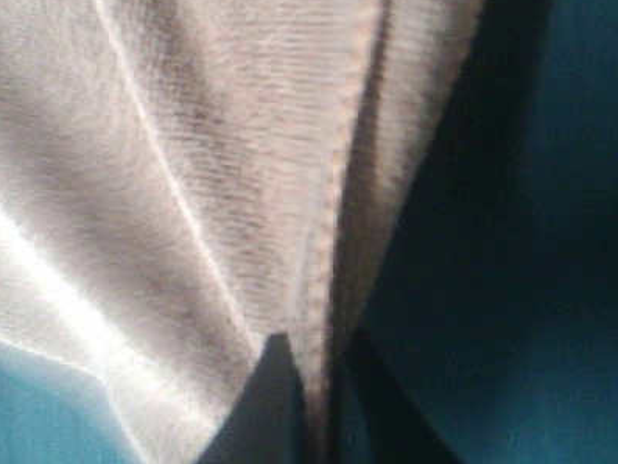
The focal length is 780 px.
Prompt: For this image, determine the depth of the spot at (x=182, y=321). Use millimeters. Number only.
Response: 158

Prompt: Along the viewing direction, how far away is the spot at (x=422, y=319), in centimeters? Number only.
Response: 14.2

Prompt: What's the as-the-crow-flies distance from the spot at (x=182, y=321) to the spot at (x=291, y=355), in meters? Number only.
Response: 0.055

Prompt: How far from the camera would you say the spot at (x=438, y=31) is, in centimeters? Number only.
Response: 11.9

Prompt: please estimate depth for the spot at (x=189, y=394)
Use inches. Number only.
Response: 6.3

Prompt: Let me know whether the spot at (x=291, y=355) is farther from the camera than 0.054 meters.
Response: Yep

